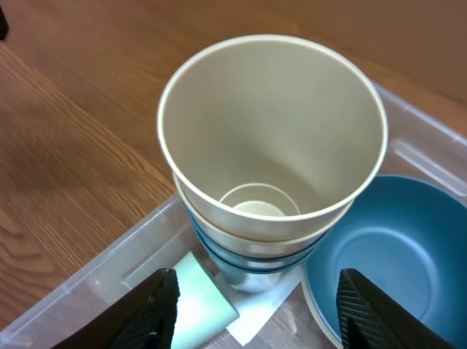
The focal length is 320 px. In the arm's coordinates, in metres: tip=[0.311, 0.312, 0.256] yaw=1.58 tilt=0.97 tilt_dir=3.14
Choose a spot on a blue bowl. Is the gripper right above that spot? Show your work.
Blue bowl: at (409, 237)
Spot straight below the gripper: (248, 338)
Error right in the picture ≈ 0.167 m
Error up in the picture ≈ 0.092 m
Picture right, in the arm's axes = (cos(yaw), sin(yaw)) = (cos(1.58), sin(1.58)) = (-0.009, 1.000)
Picture up, in the arm's axes = (-sin(yaw), cos(yaw)) = (-1.000, -0.009)
Move = error right · picture right + error up · picture up = 0.167 · (-0.009, 1.000) + 0.092 · (-1.000, -0.009) = (-0.094, 0.166) m
Goal = tip + move = (0.311, 0.312) + (-0.094, 0.166) = (0.217, 0.478) m
Length of the move = √((-0.094)² + 0.166²) = 0.191 m
Lined up (within 0.02 m)? 0.191 ≥ 0.02, so no
